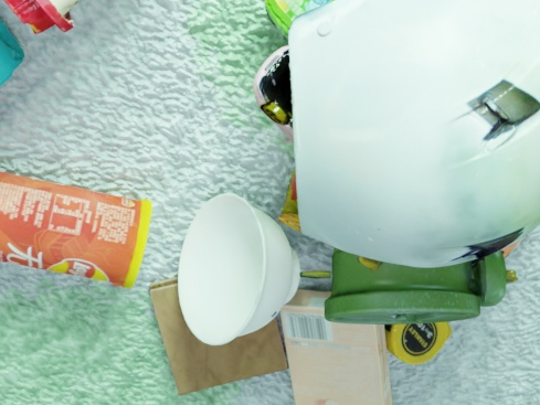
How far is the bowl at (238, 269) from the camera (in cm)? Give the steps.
Edges: (226, 192), (225, 344)
Real span: about 12.1 cm
Apparent span = sqrt((226 - 225)^2 + (344 - 192)^2) = 152 px
Focal length: about 1010 px
Depth = focal length * real span / apparent span = 1010 * 12.1 / 152 = 80.4 cm
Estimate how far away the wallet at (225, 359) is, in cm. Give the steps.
Edges: (164, 349), (278, 322)
Real span: about 10.1 cm
Apparent span = sqrt((278 - 164)^2 + (349 - 322)^2) = 117 px
Depth = focal length * real span / apparent span = 1010 * 10.1 / 117 = 87.2 cm
